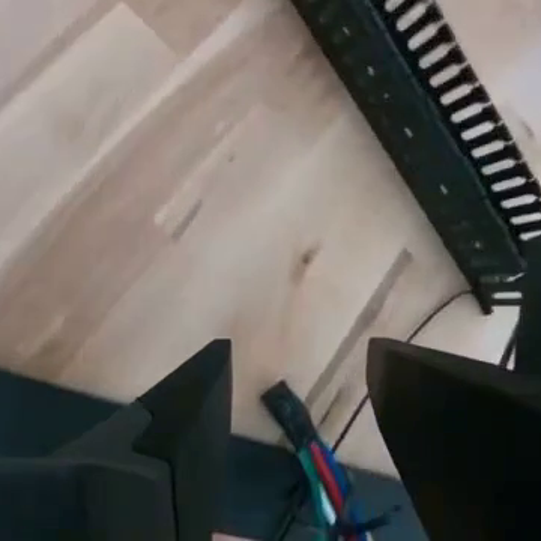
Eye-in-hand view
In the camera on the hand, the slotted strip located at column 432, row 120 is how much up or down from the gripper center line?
Offset is 3.9 centimeters up.
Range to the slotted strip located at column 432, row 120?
I'd estimate 29.3 centimeters.
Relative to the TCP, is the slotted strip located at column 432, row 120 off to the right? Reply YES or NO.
YES
